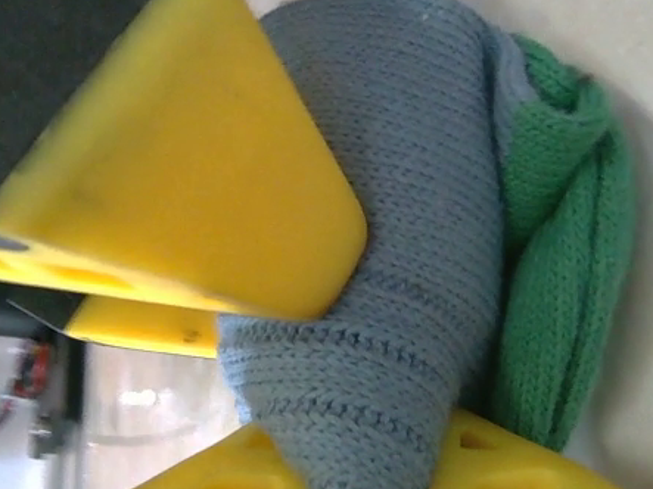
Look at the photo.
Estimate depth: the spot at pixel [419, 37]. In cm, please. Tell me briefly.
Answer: I'd say 7.7 centimeters.
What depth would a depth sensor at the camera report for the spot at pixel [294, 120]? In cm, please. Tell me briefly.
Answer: Roughly 6.3 centimeters.
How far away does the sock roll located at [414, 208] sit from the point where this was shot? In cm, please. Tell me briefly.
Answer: It's 7.5 centimeters away.
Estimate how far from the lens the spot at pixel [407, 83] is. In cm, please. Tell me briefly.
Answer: The spot at pixel [407, 83] sits about 7.6 centimeters away.
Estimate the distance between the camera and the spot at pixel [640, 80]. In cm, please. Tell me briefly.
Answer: About 9.1 centimeters.
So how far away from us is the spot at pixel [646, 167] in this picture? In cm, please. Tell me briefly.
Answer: Close to 8.8 centimeters.
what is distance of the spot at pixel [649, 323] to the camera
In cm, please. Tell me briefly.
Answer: The spot at pixel [649, 323] sits about 8.4 centimeters away.
